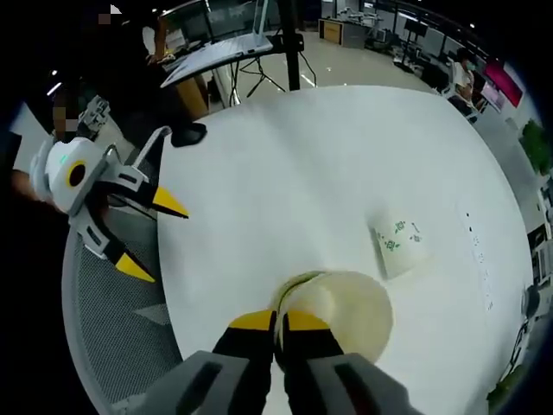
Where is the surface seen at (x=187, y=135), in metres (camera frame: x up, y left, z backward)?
(0.199, 0.206, -0.342)

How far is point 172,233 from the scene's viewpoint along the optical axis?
0.276 meters

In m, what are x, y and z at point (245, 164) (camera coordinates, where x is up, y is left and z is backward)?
(0.104, 0.057, -0.311)

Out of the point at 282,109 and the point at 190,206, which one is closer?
the point at 190,206

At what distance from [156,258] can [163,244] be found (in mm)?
35

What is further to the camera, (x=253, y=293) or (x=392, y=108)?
(x=392, y=108)

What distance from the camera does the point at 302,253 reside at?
0.246 metres

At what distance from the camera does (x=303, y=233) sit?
0.841ft

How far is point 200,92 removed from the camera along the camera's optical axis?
1.291 meters

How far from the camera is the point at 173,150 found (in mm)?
354

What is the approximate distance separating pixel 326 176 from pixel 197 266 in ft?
0.821

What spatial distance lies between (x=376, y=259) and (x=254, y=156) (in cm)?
26.8

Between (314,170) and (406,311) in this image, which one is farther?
(314,170)

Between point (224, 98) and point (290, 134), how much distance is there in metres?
1.565

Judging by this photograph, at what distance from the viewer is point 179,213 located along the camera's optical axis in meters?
0.186

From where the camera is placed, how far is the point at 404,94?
0.398m

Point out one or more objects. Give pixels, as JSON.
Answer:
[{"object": "grey mesh chair", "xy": [112, 320]}]

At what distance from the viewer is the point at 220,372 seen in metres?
0.044
